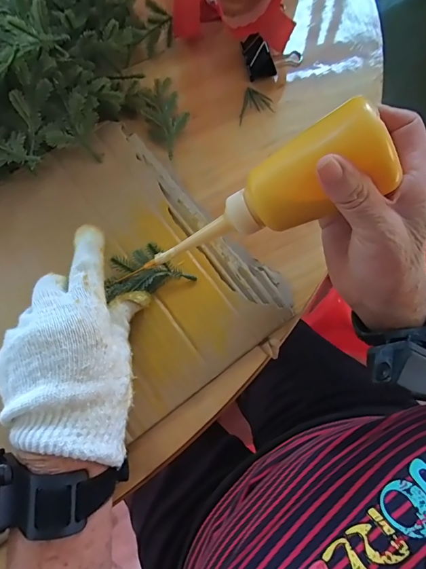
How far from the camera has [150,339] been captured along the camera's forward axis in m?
0.298

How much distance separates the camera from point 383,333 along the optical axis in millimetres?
258

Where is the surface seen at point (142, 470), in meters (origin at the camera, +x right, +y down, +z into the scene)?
(-0.051, 0.135, 0.277)

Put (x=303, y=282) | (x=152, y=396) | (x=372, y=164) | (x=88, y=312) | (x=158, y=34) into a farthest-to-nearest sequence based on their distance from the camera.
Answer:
1. (x=158, y=34)
2. (x=303, y=282)
3. (x=152, y=396)
4. (x=88, y=312)
5. (x=372, y=164)

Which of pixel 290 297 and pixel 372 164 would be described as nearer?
pixel 372 164

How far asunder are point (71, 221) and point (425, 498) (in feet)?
1.059

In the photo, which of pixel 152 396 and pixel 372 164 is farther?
pixel 152 396

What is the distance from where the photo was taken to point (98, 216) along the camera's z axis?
0.333 metres

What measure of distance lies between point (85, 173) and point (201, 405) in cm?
22.8

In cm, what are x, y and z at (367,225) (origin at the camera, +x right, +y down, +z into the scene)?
(8.7, -3.3, 21.4)

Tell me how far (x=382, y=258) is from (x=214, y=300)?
0.134 metres

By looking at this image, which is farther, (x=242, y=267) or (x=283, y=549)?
(x=242, y=267)

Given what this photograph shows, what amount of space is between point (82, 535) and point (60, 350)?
0.358ft

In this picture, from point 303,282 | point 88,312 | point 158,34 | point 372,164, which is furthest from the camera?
point 158,34

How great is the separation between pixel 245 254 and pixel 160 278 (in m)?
0.074

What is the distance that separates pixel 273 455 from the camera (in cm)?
37.7

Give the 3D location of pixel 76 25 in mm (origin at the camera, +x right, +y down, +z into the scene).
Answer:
(-128, -243, 356)

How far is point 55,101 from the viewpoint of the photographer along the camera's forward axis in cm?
33.2

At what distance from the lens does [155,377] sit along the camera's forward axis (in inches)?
11.42

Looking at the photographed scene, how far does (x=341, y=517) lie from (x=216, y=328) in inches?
5.86

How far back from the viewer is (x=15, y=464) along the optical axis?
0.233 m

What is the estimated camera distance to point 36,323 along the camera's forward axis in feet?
0.782

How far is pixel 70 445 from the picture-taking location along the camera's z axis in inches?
8.58
